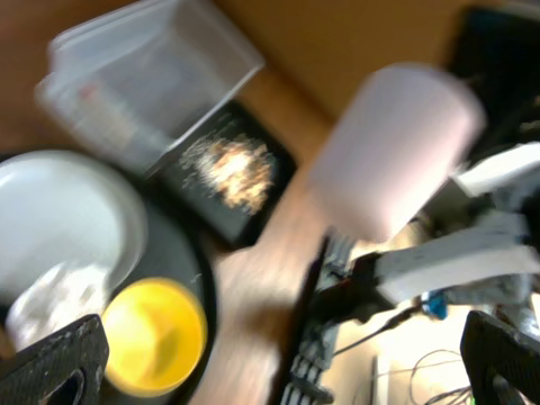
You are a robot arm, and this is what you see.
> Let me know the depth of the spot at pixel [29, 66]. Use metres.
0.514
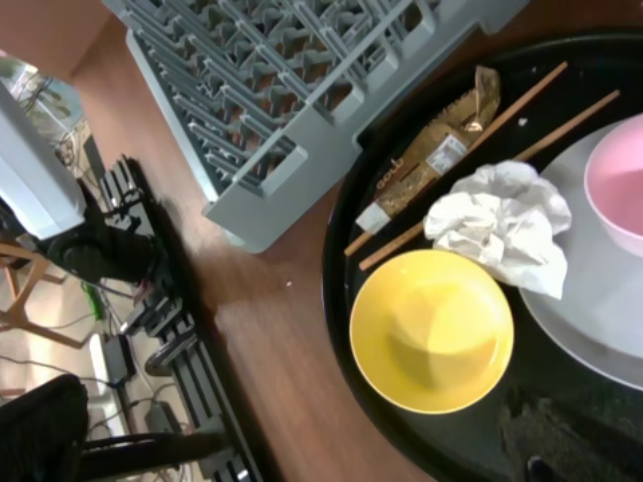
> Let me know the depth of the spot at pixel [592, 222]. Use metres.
0.328
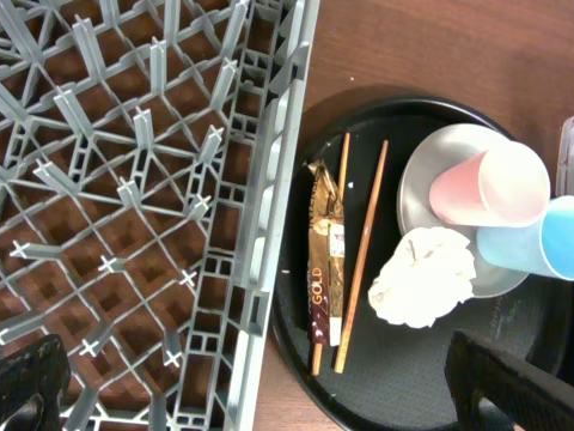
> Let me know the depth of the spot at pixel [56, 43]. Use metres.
0.319
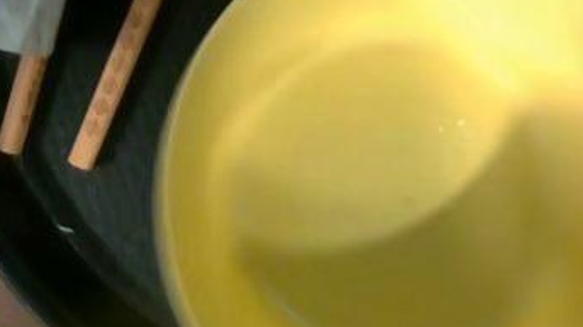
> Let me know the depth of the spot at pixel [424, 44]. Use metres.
0.139
